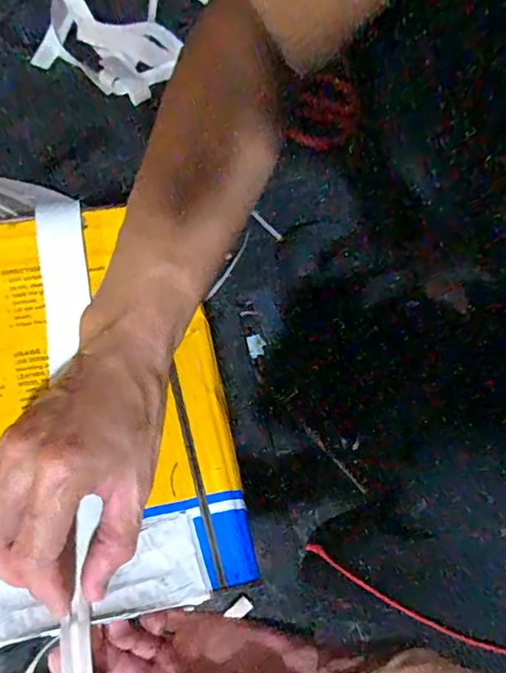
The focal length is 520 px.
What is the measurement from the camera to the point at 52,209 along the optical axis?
346 millimetres

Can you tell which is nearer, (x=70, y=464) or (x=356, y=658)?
(x=70, y=464)

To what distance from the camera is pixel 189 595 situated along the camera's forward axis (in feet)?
0.83

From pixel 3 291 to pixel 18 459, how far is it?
0.459 feet

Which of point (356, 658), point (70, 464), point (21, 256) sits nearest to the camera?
point (70, 464)

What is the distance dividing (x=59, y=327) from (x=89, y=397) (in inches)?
3.71

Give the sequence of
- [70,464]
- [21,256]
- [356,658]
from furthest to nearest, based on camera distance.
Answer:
[21,256]
[356,658]
[70,464]

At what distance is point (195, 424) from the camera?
12.22 inches

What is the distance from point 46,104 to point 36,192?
0.648ft

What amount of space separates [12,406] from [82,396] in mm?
79

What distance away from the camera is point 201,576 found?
10.28 inches

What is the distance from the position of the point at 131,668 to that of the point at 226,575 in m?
0.08

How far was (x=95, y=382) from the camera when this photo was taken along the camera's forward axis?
253 mm

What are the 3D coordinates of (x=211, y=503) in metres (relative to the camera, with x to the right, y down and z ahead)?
(-0.024, 0.097, 0.284)

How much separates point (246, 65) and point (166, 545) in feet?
0.90

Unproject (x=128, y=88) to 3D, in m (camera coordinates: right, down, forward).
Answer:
(-0.175, -0.325, 0.772)

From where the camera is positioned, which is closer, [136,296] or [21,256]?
[136,296]

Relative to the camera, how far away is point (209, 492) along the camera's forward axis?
0.29 metres

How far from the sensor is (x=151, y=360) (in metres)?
0.28

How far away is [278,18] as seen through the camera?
1.058 ft

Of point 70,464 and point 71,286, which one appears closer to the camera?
point 70,464

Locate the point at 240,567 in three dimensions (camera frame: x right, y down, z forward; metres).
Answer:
(-0.007, 0.128, 0.269)

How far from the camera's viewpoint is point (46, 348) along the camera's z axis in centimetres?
31.7
